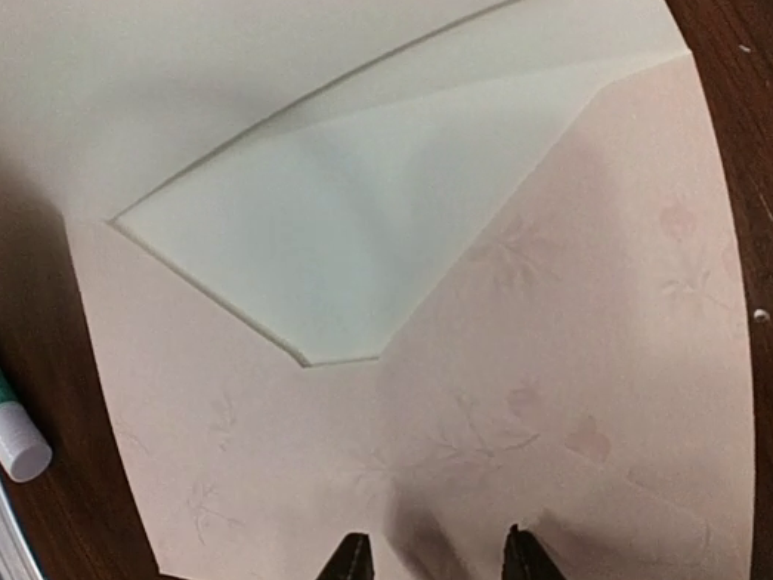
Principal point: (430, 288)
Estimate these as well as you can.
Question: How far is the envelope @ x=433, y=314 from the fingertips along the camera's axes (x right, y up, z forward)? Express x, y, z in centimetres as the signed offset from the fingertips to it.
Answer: (-0.1, 5.0, 0.6)

